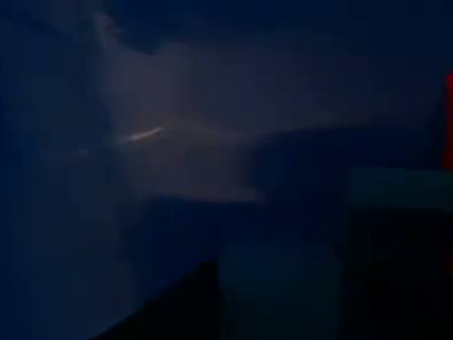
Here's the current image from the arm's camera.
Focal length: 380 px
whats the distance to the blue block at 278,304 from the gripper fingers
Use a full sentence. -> Distance from the claw tips to the blue block at 278,304 is estimated at 1.3 cm.
